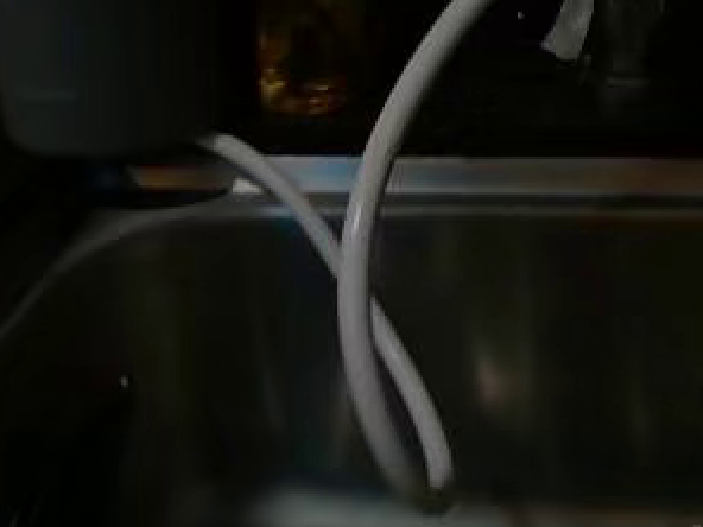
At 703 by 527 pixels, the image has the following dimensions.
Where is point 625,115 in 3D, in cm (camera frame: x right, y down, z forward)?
(13.3, -7.2, 46.3)

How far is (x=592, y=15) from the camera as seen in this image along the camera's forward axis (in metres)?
0.446

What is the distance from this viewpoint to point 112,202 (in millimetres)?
471

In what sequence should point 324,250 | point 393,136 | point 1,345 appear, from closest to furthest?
point 393,136 → point 1,345 → point 324,250

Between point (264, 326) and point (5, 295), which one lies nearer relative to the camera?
point (5, 295)

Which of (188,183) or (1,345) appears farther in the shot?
(188,183)

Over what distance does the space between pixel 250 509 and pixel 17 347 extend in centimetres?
18.2

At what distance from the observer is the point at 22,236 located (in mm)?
414

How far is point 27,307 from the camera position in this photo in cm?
39.7

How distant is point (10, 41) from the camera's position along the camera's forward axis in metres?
0.424

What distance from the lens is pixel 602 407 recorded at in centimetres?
48.7

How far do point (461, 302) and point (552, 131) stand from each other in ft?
0.308

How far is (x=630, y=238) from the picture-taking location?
447 mm

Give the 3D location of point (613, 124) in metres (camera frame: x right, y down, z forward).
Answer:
(0.126, -0.067, 0.456)

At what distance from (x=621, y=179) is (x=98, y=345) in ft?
0.838

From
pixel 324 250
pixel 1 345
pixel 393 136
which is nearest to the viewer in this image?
pixel 393 136

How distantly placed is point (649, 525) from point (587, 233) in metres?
0.169

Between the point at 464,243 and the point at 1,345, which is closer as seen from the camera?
the point at 1,345

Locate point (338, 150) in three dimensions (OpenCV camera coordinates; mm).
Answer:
(-7, -57, 474)

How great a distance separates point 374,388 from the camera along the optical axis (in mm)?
315

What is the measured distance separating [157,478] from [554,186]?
0.805ft

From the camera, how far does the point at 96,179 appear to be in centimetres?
47.7

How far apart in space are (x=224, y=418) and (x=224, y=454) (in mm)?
23
